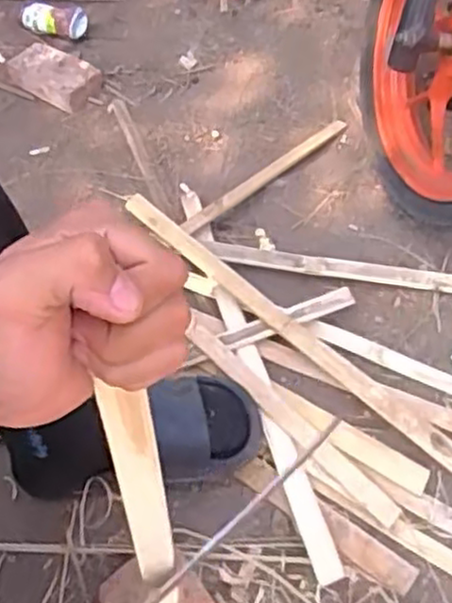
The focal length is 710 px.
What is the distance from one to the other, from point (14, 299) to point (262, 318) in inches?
24.94

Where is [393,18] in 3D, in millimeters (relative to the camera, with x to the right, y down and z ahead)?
(239, -406, 978)

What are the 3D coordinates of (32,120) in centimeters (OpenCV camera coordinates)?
(-32.6, -30.7, 116.4)

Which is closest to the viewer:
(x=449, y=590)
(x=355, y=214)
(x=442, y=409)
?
(x=449, y=590)

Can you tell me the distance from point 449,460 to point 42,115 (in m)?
0.809

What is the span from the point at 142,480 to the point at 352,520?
41.5 centimetres

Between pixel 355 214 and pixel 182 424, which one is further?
pixel 355 214

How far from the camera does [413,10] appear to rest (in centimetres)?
84.0

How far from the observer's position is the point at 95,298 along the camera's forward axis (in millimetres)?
245

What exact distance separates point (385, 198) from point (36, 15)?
70.4 cm

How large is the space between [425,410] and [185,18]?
80.5 centimetres

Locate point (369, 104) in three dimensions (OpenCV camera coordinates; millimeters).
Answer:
(215, -298, 1043)

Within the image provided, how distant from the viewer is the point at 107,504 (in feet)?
2.568

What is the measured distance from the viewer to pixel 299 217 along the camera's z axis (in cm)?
100.5

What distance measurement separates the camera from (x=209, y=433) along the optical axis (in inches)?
30.63

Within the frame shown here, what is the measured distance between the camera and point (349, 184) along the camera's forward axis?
1.028m

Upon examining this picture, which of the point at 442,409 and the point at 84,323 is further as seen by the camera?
the point at 442,409

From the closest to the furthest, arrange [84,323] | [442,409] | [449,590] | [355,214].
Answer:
[84,323]
[449,590]
[442,409]
[355,214]

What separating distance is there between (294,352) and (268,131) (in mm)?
394

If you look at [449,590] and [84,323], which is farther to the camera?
[449,590]

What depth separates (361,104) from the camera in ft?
3.512

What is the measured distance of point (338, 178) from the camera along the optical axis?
3.404ft

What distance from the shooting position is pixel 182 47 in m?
1.203
